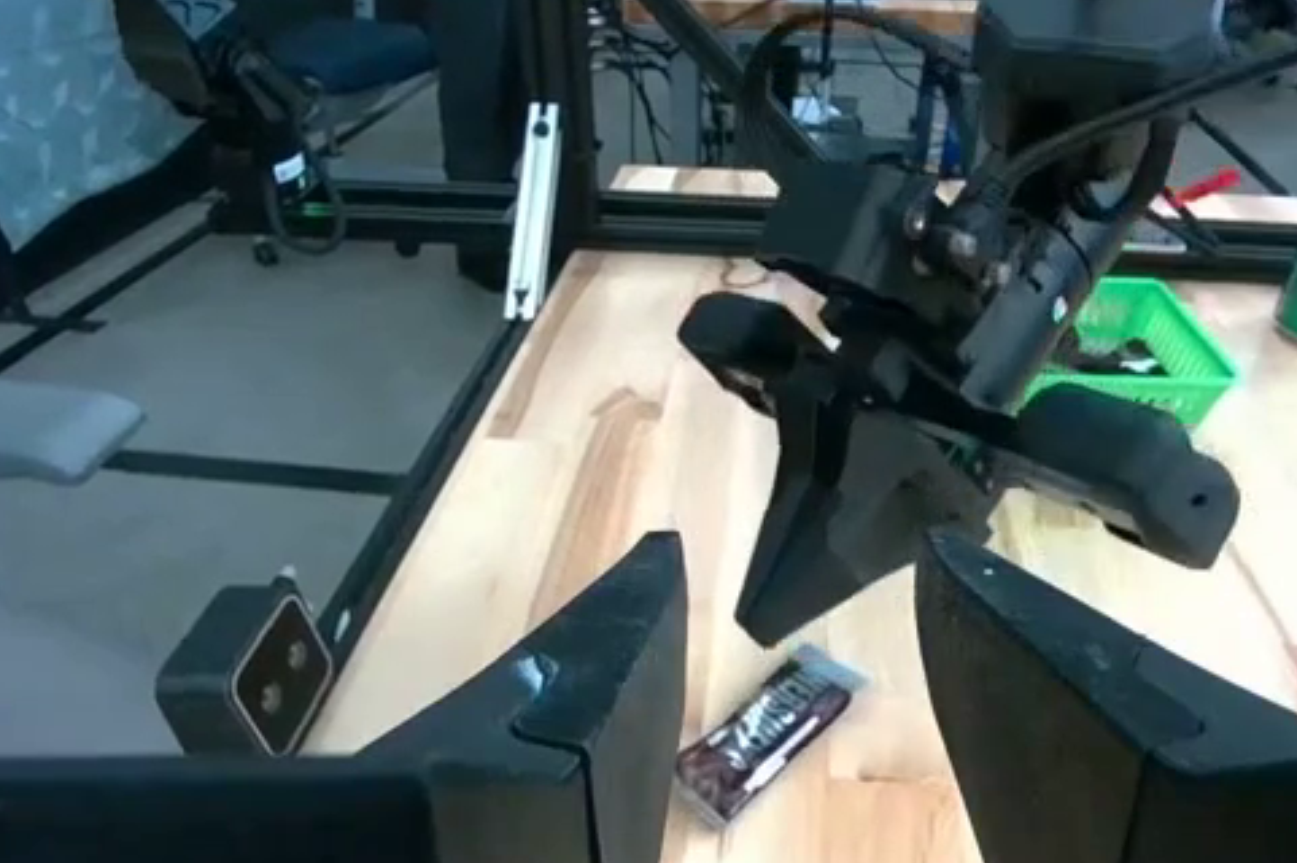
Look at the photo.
Q: Can you tell how far the mini bar is from the camera in cm? Round it.
A: 31cm
